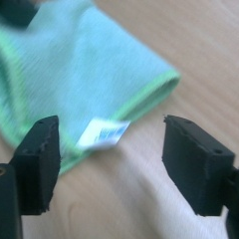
In this image, the depth of the label near 104,133 is roughly 137 millimetres.
Along the camera's viewing axis, the surface at 215,218 is 131 millimetres out.
The nearer to the camera, of the cloth near 82,64 and the surface at 185,167, is the surface at 185,167.
Measured from the camera, the surface at 238,34 sits behind the surface at 69,111 by 59 millimetres.
